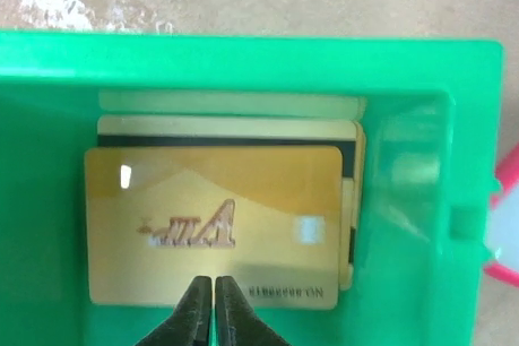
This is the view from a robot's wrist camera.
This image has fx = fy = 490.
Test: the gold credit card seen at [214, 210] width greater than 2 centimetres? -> yes
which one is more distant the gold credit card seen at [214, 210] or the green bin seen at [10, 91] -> the gold credit card
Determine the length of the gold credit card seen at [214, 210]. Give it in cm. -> ~8.5 centimetres
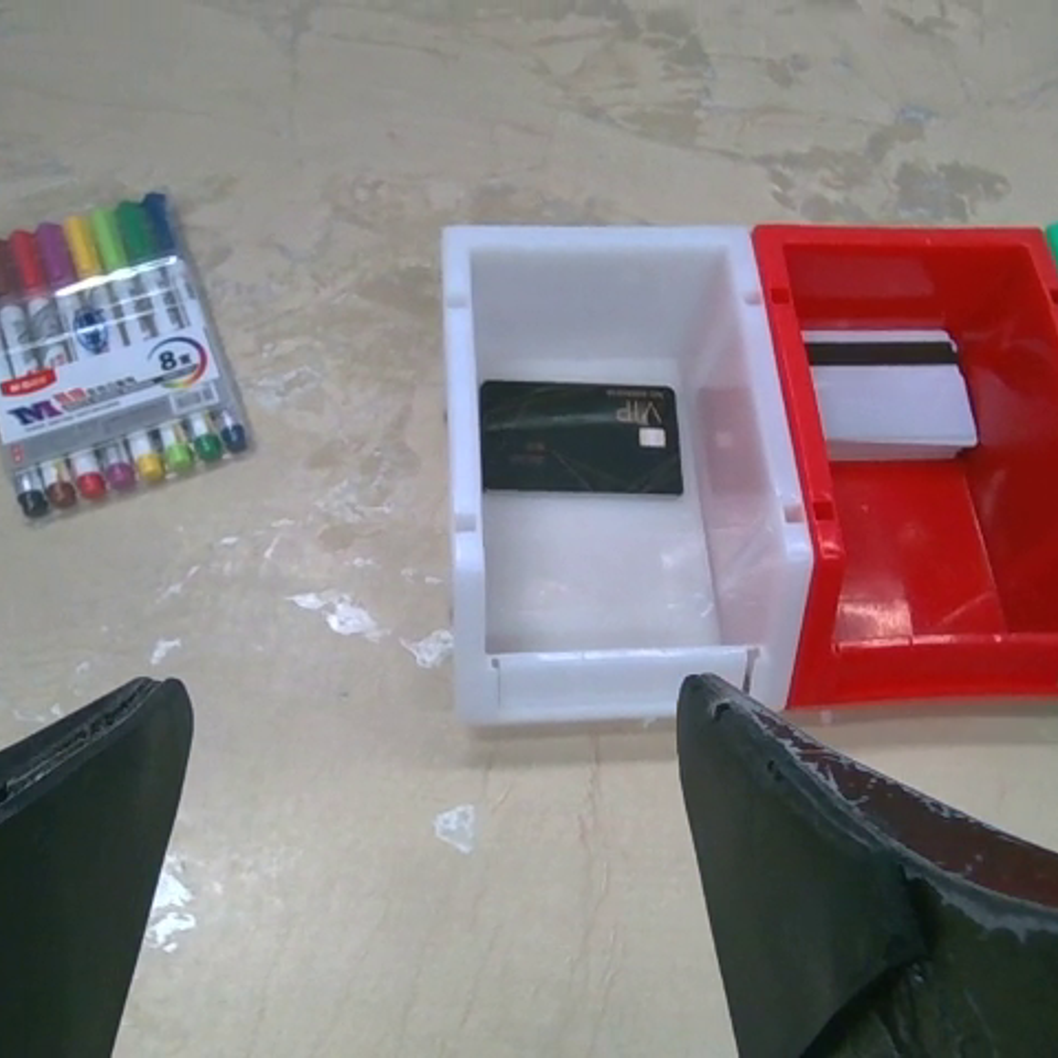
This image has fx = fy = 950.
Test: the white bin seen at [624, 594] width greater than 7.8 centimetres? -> yes
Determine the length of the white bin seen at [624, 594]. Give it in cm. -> ~18.5 centimetres
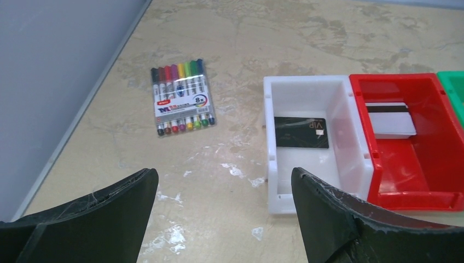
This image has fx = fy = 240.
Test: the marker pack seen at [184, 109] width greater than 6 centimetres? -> yes
